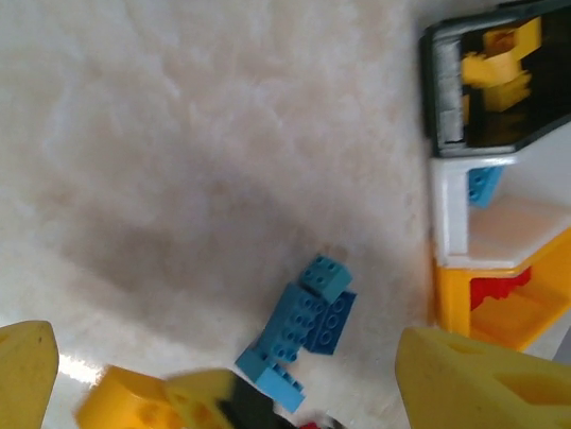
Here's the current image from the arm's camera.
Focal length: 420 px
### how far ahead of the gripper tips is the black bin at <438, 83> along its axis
30.9 cm.

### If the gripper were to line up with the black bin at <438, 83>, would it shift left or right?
Right.

